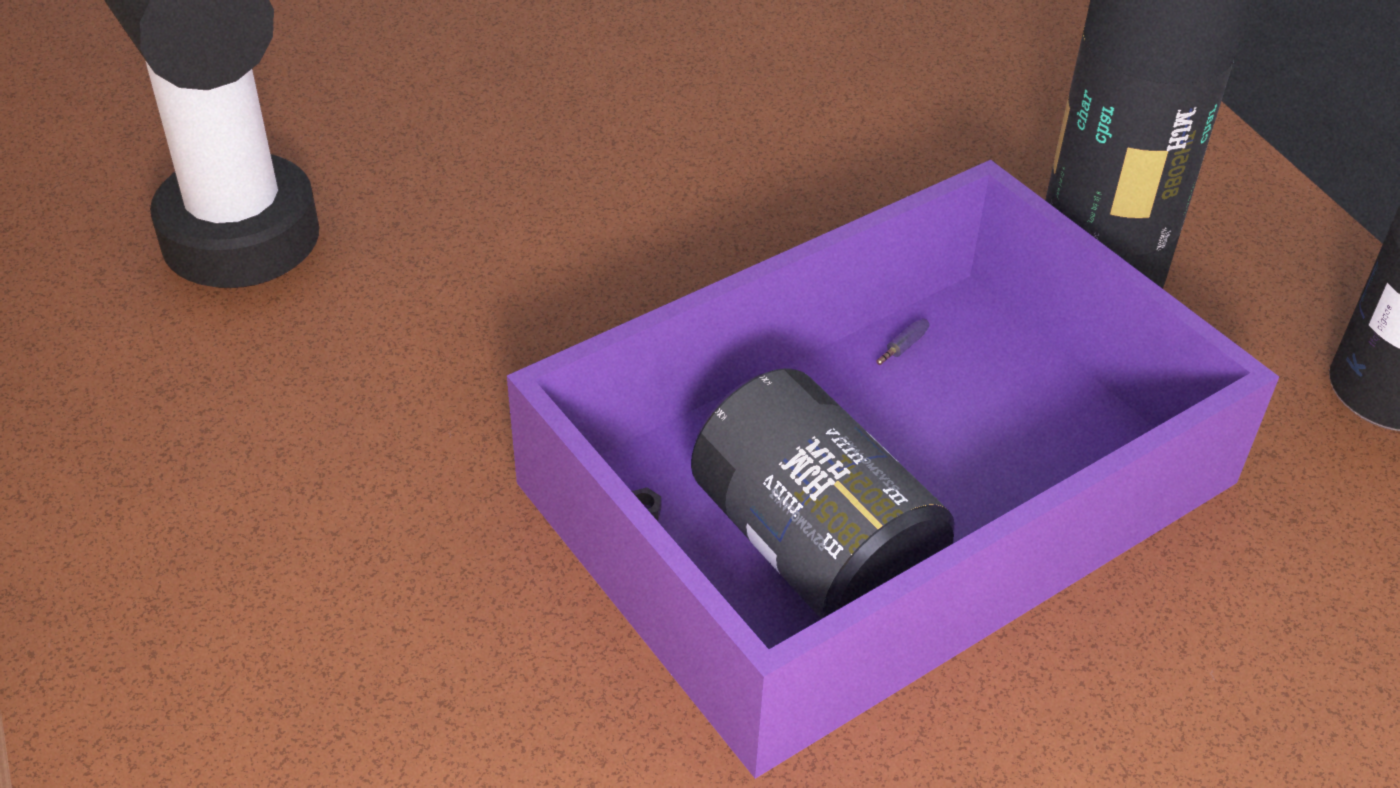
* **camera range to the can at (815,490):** 68.3 cm.
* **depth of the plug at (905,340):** 84.0 cm.
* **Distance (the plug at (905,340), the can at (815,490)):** 18.2 cm.
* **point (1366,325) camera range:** 79.3 cm.
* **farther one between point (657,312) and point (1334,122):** Point (1334,122).
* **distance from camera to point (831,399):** 73.1 cm.
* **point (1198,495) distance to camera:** 76.7 cm.
